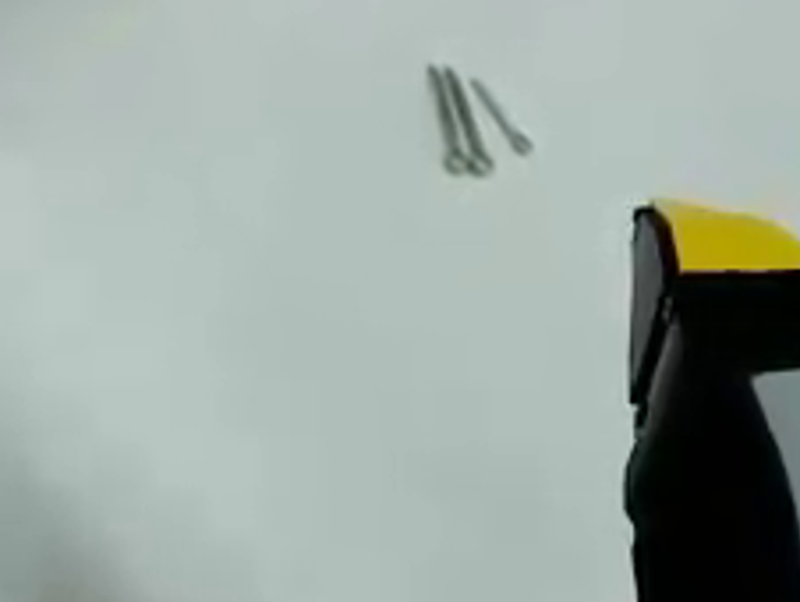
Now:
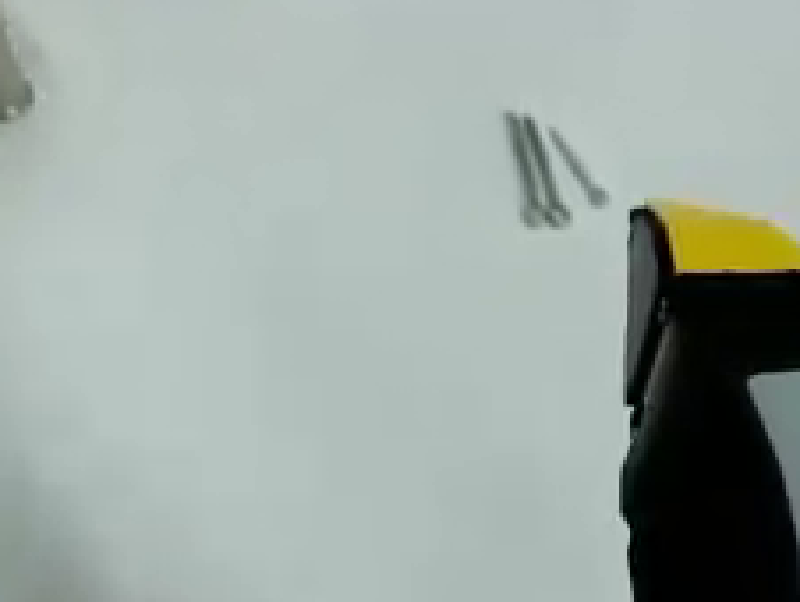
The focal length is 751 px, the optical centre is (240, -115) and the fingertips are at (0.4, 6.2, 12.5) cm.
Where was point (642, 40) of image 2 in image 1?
out of view
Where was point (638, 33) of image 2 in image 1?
out of view
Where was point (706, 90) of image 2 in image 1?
[639, 42]
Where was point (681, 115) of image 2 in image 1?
[613, 66]
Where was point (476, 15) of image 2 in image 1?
out of view
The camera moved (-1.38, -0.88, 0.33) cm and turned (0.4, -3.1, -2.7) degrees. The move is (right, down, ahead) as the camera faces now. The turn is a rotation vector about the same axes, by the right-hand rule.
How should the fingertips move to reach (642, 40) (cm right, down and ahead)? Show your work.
Same point in image 1: out of view, so can't triangulate
Estimated depth ≈ 29.4 cm
Right of the camera ≈ 17.8 cm
Down from the camera ≈ 6.9 cm
From the fingertips = (right, down, depth) - fingertips = (17.8, 6.9, 29.4) - (0.4, 6.2, 12.5) = (17.4, 0.7, 16.9) cm
Would closing now pinch that exact spot? no
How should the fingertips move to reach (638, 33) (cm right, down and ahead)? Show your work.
Same point in image 1: out of view, so can't triangulate
Estimated depth ≈ 29.7 cm
Right of the camera ≈ 17.8 cm
Down from the camera ≈ 6.6 cm
From the fingertips = (right, down, depth) - fingertips = (17.8, 6.6, 29.7) - (0.4, 6.2, 12.5) = (17.4, 0.4, 17.2) cm
Would closing now pinch that exact spot? no
